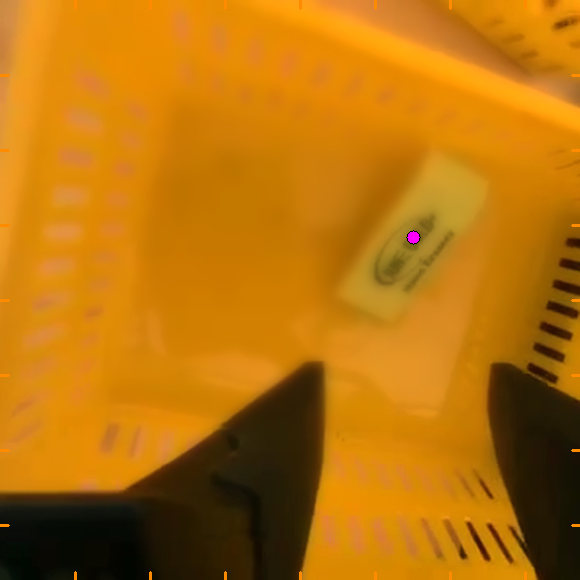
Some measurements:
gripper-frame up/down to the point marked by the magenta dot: Up 19 mm
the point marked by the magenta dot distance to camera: 144 mm
